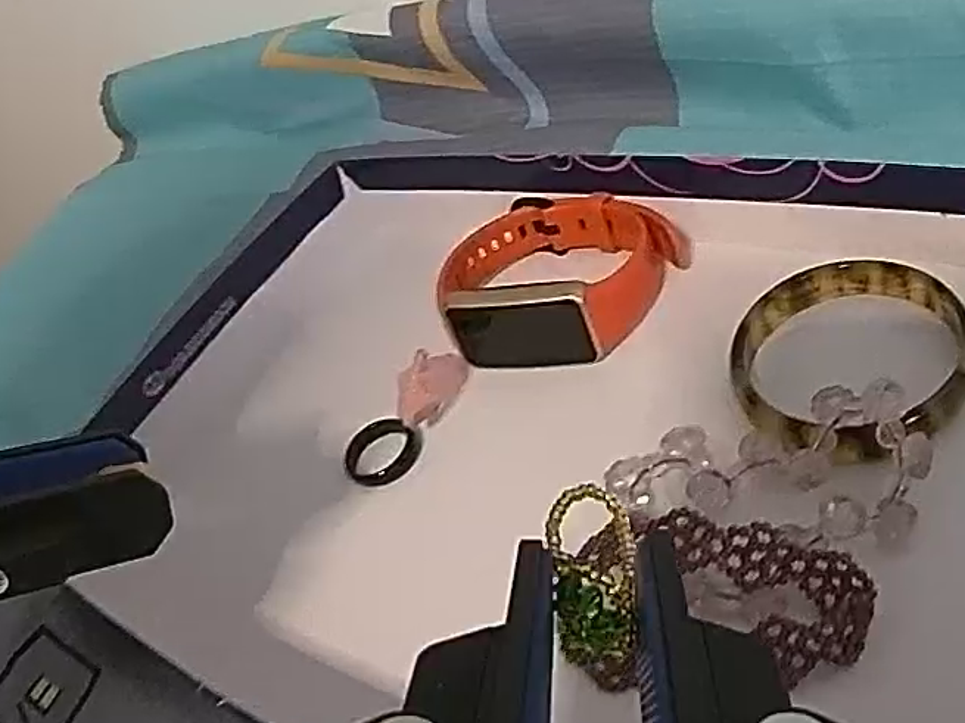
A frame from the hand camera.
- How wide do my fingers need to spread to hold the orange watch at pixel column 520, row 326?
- 69 mm
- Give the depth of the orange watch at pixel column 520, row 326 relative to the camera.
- Somewhere near 244 mm.
